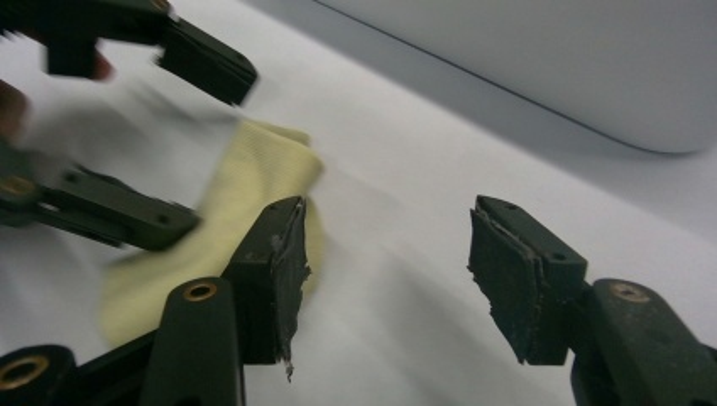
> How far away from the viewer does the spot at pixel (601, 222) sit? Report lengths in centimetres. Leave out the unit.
14.2
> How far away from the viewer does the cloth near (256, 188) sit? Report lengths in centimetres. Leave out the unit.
10.5
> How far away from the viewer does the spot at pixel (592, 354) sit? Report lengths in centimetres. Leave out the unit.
6.3
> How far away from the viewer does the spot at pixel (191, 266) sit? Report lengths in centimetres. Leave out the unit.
9.0
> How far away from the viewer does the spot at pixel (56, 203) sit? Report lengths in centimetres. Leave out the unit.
10.8
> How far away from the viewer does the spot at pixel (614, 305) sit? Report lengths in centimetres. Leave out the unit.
6.1
